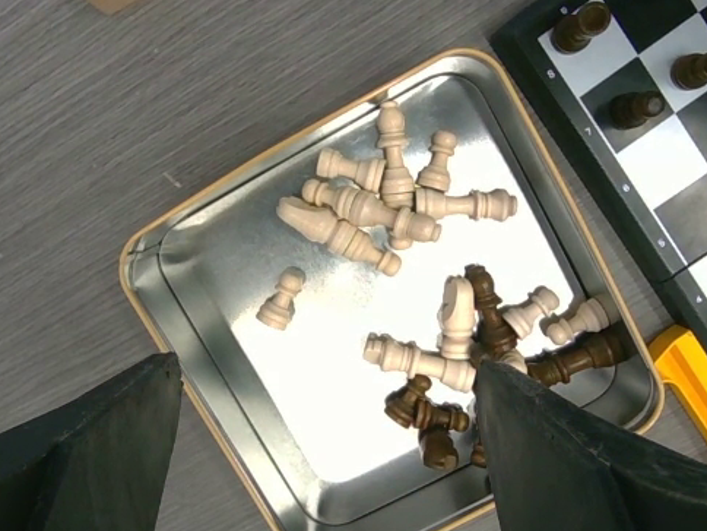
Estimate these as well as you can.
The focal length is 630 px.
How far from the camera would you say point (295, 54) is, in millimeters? 312 millimeters.
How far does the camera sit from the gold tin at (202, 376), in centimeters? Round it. 31 centimeters.
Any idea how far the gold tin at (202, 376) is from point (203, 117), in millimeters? 129 millimeters.
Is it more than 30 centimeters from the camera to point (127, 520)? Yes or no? No.
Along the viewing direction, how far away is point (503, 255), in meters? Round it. 0.32 meters.
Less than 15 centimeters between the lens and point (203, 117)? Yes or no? No.
